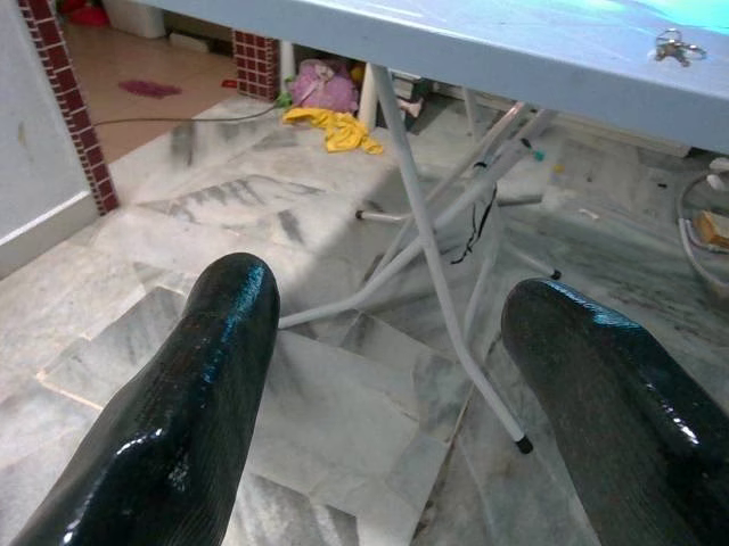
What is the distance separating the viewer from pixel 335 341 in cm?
102.9

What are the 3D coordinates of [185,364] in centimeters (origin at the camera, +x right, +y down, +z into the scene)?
(-2.6, 1.3, 6.5)

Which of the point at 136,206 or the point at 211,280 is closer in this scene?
the point at 211,280

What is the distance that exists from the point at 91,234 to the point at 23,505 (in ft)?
2.261

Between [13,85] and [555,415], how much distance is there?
4.077 feet

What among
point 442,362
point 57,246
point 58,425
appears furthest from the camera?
point 57,246

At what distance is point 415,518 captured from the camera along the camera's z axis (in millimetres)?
796

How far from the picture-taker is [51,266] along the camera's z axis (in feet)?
3.633

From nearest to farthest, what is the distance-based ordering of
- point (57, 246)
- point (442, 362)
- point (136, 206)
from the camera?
point (442, 362), point (57, 246), point (136, 206)

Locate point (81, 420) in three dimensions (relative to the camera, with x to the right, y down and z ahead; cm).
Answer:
(-52.9, 27.2, 84.7)

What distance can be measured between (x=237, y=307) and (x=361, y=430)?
0.864 m

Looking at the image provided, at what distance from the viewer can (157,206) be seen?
132.0cm

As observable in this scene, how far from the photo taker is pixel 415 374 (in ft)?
3.239

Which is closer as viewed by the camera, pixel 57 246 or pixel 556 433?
pixel 556 433

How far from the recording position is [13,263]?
1073mm

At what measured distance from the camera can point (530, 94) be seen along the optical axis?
41.5 cm

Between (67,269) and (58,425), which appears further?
(67,269)

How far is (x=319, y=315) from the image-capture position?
1.002 meters

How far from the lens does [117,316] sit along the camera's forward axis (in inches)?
40.20

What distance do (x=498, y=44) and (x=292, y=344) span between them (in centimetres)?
76.1

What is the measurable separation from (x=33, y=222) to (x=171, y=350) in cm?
129.4

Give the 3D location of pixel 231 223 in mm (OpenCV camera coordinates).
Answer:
(-380, -142, 1296)

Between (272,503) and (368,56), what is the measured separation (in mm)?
720
